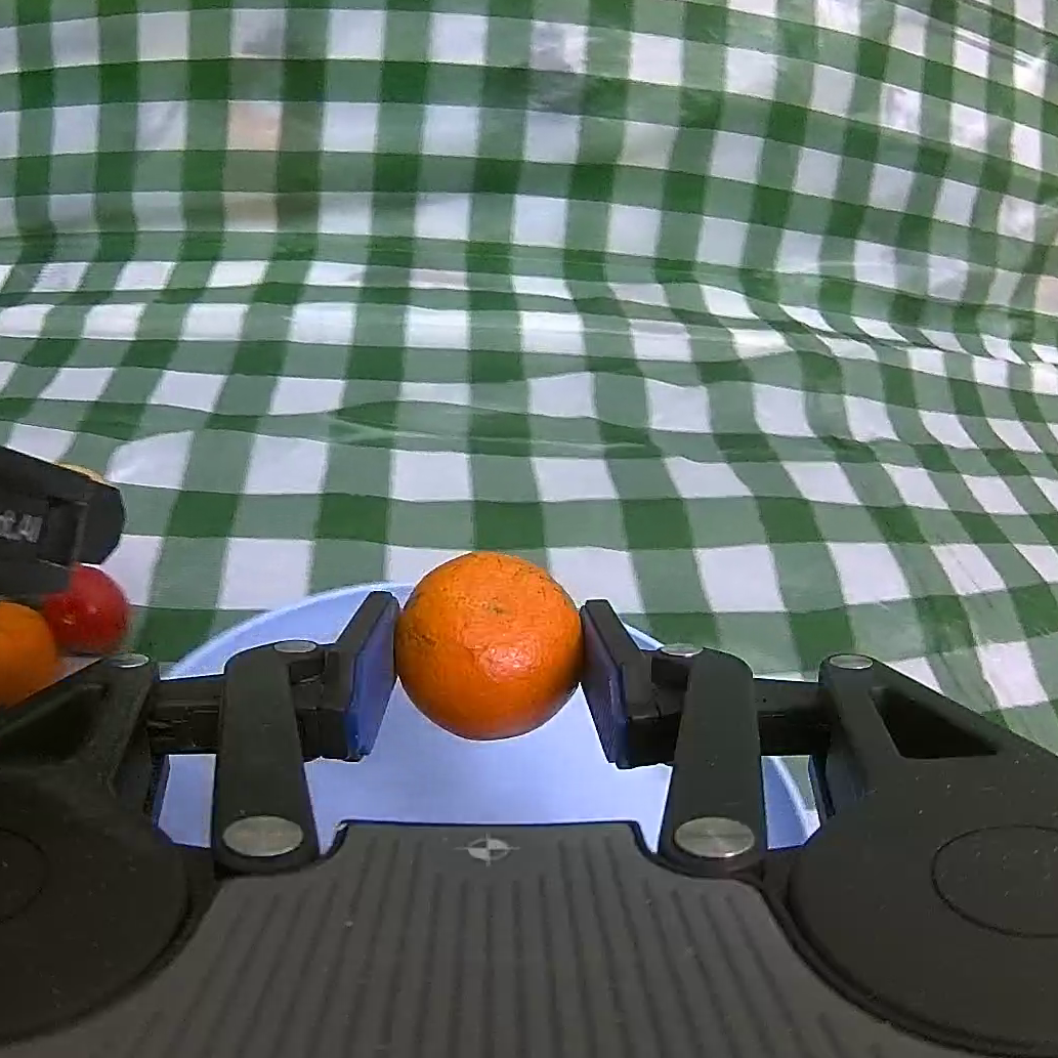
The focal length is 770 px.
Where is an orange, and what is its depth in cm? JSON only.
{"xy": [488, 645], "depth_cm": 12.4}
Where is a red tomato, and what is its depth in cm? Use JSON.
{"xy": [93, 609], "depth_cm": 22.8}
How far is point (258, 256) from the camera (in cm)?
45.8
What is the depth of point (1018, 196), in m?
0.461
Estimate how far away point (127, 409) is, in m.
0.335
